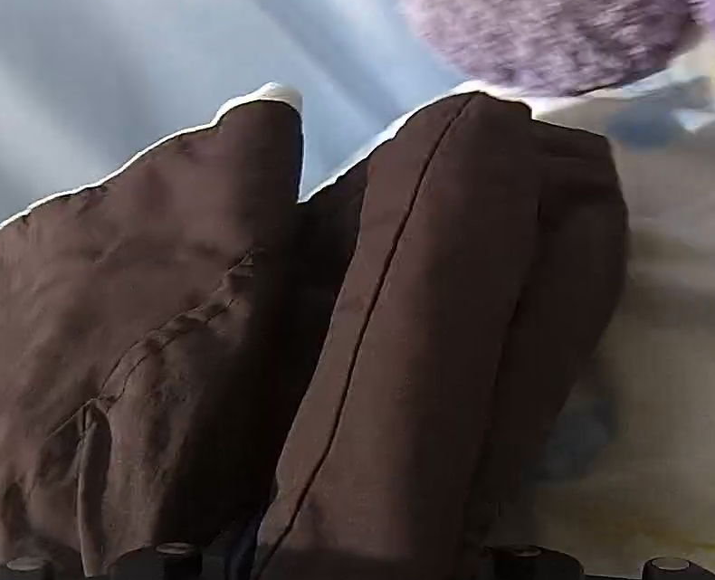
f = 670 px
How much is the distance from point x=122, y=79 to the brown garment at pixel x=405, y=328? Answer in centimetres. Don't guess: give "n/a" if it isn't shown. 46.9 cm.
Is point x=412, y=451 at a shallower depth than point x=38, y=161? Yep.
What's farther from the viewpoint: point x=614, y=393 or point x=398, y=383? Point x=614, y=393.
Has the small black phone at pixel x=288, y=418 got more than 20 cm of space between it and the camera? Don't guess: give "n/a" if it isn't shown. n/a
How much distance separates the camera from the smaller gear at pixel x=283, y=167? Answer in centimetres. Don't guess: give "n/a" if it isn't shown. n/a
